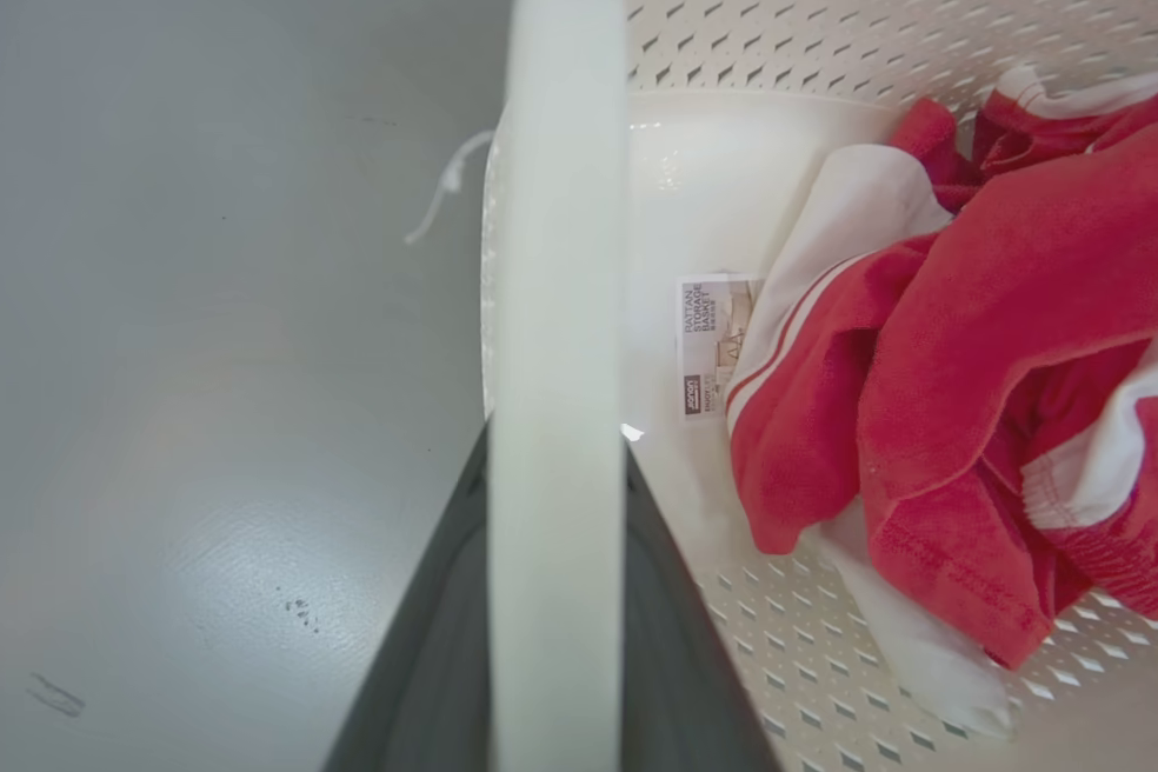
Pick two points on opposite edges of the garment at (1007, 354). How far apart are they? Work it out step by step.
Actual size ≈ 17.9 cm
Edges: (1007, 97), (1007, 664)
Apparent size = 664 − 97 = 567 px
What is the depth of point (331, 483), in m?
0.20
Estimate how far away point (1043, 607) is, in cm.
15.9
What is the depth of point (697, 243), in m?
0.21
